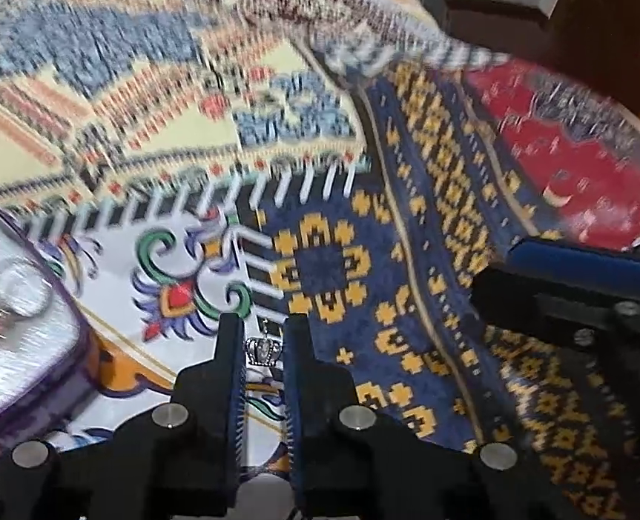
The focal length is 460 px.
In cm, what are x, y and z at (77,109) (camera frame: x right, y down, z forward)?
(-10.1, -6.2, 16.4)

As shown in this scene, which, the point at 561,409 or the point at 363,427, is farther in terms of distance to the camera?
the point at 561,409

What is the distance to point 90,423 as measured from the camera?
0.13m

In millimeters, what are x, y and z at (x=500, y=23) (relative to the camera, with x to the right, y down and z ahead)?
(842, -1029, 1736)

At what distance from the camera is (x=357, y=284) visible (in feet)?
0.61

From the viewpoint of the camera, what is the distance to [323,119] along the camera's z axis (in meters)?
0.19

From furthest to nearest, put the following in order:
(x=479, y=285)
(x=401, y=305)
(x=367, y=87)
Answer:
(x=367, y=87), (x=401, y=305), (x=479, y=285)

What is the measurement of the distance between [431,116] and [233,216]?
0.379 feet

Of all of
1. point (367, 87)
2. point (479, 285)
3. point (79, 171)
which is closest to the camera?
point (479, 285)

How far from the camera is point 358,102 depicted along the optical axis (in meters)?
0.20

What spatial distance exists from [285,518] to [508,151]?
0.21 m

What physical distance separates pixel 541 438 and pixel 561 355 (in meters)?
0.04

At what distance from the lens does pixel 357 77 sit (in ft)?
0.73

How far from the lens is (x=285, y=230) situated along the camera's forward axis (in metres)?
0.18

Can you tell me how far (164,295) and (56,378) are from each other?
0.06 m

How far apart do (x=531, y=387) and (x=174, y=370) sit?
0.14 metres

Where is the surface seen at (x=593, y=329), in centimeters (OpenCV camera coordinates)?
(6.7, 1.8, 9.6)

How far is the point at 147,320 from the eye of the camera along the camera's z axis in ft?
0.51

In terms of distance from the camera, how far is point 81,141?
161 millimetres

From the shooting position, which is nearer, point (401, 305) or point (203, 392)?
point (203, 392)

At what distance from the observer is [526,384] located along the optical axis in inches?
7.00

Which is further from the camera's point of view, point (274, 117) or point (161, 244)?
point (274, 117)

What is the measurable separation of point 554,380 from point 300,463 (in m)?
0.14
